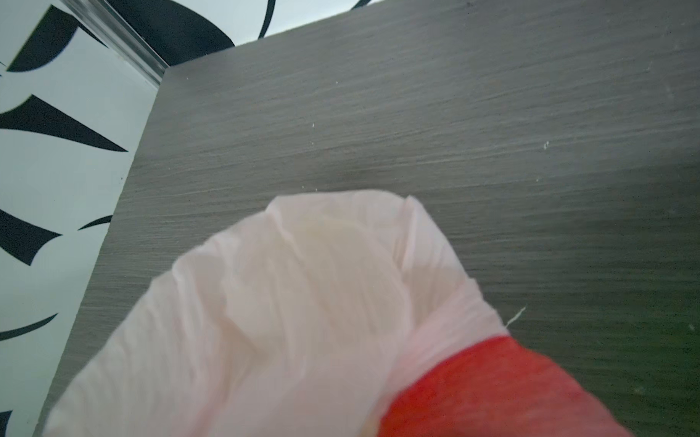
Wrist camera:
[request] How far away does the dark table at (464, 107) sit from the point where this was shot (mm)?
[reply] 230 mm.
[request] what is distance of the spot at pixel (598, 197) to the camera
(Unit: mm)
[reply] 178 mm.
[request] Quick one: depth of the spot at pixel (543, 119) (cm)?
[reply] 20.7 cm.
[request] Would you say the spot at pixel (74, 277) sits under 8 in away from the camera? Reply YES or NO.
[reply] NO.
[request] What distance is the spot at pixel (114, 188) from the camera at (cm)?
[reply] 37.8 cm.
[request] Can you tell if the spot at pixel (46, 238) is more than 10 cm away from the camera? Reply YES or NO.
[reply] YES.
